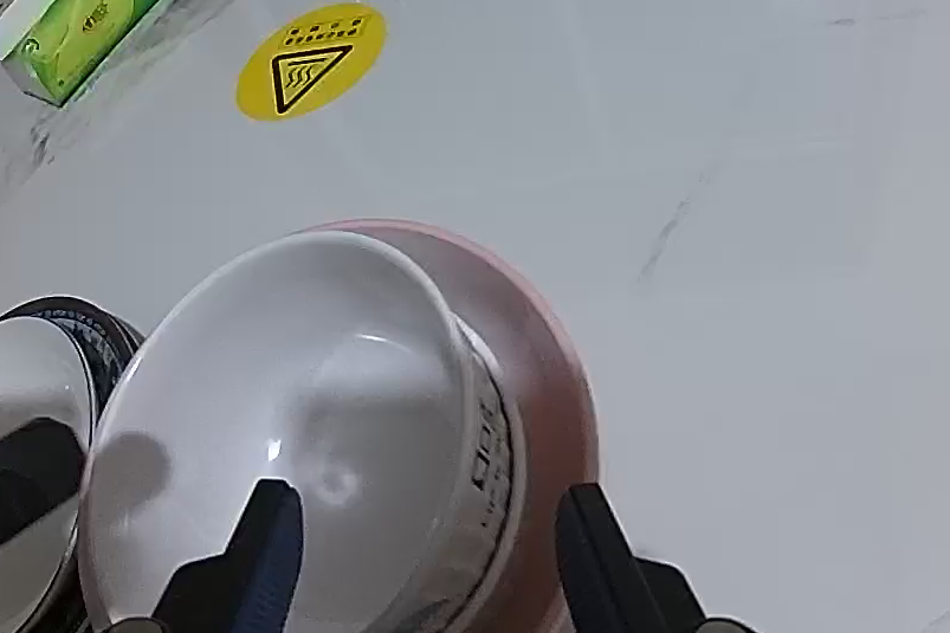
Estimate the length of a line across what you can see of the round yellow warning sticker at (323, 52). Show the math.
Physical size ≈ 9.8 cm
Opposite edges: (240, 109), (380, 15)
Size in pixels = √((380 - 240)² + (109 - 15)²) = 169 px
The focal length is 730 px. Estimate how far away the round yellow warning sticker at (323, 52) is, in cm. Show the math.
Depth = focal length · physical size / size in pixels = 730 · 9.8 / 169 = 42.3 cm
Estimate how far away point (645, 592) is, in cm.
8.8
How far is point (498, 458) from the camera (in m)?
0.150
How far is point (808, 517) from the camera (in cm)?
19.6
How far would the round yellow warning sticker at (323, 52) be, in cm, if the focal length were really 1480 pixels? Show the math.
Depth = focal length · physical size / size in pixels = 1480 · 9.8 / 169 = 85.8 cm
